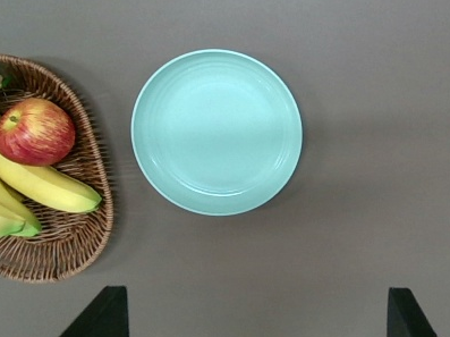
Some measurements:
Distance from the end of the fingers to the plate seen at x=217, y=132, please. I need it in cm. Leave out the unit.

37.8

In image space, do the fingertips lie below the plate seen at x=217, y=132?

yes

